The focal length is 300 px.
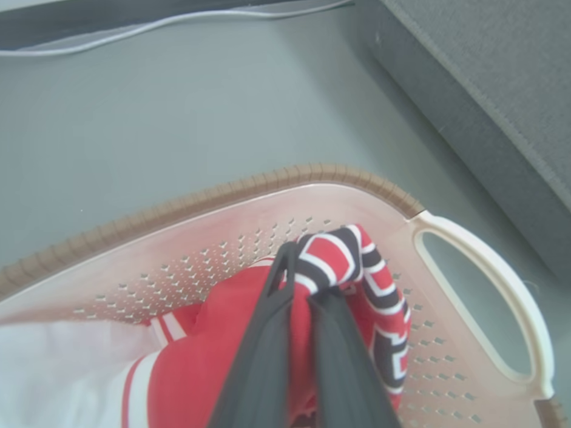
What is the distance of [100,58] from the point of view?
379 mm

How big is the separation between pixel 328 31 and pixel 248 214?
432 millimetres

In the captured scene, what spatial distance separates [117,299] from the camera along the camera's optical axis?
7.34 inches

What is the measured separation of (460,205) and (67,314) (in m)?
0.412

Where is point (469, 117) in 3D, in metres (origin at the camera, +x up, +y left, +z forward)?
(0.095, -0.182, 0.279)

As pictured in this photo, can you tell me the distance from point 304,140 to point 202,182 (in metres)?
0.137

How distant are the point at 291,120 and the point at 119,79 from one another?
8.57 inches

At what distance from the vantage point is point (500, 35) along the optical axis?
0.739 ft

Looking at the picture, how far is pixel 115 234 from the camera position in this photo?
15.4 cm

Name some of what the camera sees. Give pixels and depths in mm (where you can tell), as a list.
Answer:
- clothing (369, 282)
- basket (172, 210): 160 mm

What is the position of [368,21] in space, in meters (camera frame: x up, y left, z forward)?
(0.230, -0.099, 0.340)

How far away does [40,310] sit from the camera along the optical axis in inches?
6.05

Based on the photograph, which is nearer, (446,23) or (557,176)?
(557,176)

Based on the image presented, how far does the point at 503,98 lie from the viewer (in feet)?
0.798

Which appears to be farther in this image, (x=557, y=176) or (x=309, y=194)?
(x=557, y=176)

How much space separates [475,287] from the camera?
335 millimetres

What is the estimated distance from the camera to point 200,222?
17.1 cm

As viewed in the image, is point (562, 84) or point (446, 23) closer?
point (562, 84)
